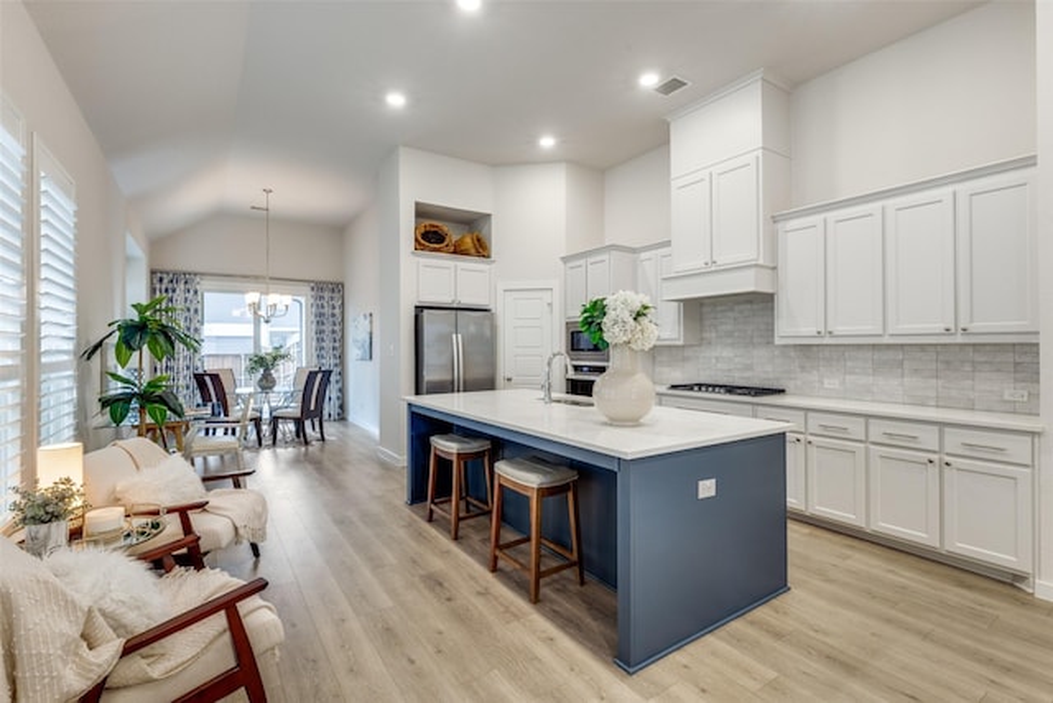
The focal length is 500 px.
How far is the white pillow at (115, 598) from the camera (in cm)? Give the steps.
Edges: (68, 547), (152, 627)
True span ≈ 33.2 cm
Span in the image = √((152 - 68)² + (627 - 547)²) = 116 px
Depth = focal length · true span / span in the image = 500 · 33.2 / 116 = 143.1 cm
